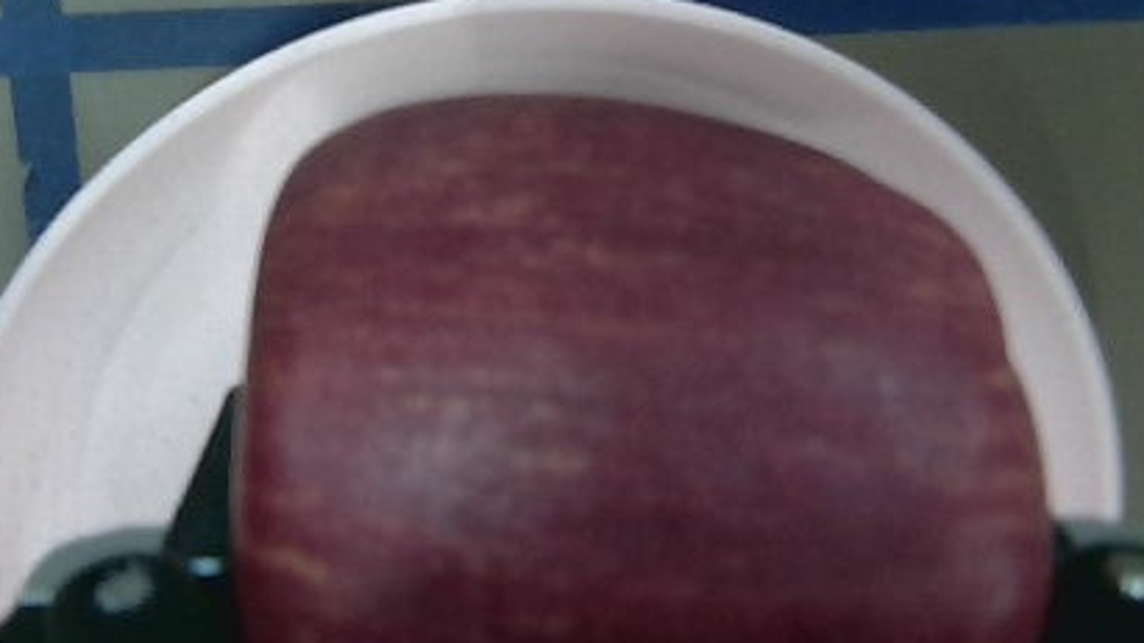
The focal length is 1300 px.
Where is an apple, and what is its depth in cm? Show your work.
Position in the image: (641, 485)
Edges: (237, 448), (1036, 448)
Size in the image = 1036 - 237 = 799 px
Physical size ≈ 7.2 cm
Distance = focal length * physical size / size in the image = 1300 * 7.2 / 799 = 11.7 cm
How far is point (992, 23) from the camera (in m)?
0.227
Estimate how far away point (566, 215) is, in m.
0.127
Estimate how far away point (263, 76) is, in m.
0.196
